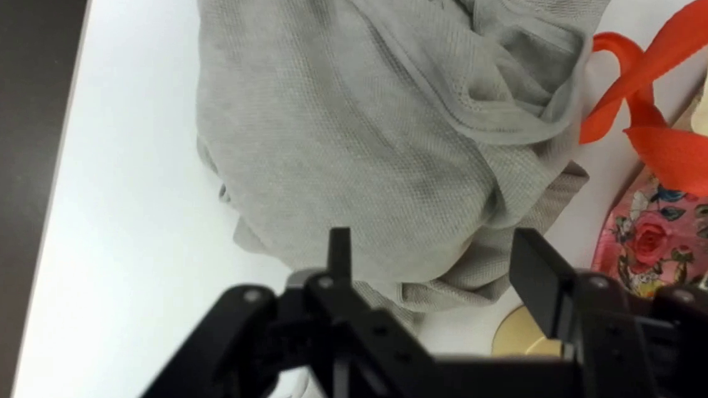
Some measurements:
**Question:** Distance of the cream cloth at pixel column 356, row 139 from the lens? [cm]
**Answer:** around 22.9 cm

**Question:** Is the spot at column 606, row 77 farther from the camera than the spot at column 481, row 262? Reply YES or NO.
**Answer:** YES

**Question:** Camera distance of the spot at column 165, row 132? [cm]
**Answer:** around 31.9 cm

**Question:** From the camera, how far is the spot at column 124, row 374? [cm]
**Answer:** around 37.3 cm

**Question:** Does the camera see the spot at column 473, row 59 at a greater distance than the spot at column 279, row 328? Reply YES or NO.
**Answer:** YES

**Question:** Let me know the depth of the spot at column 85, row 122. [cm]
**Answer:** around 30.5 cm

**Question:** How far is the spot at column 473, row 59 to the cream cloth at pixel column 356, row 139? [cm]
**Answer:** around 6.6 cm

